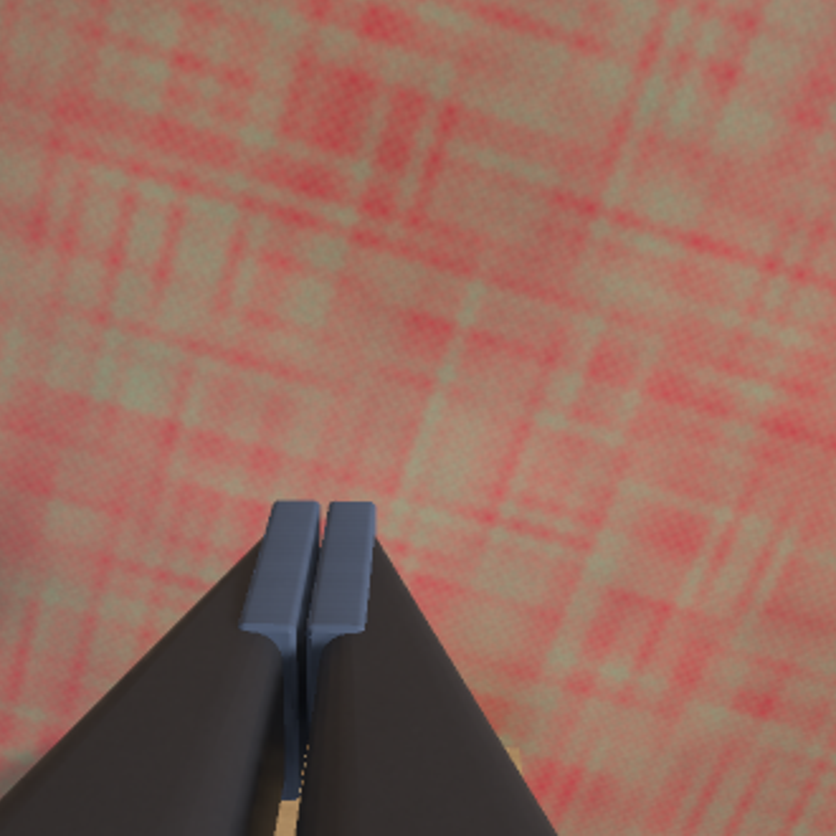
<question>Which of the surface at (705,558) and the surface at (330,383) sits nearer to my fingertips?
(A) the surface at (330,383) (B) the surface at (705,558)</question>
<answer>(A) the surface at (330,383)</answer>
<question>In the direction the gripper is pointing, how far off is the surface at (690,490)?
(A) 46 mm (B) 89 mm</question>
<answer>(A) 46 mm</answer>
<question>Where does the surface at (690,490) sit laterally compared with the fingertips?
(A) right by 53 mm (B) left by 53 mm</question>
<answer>(A) right by 53 mm</answer>
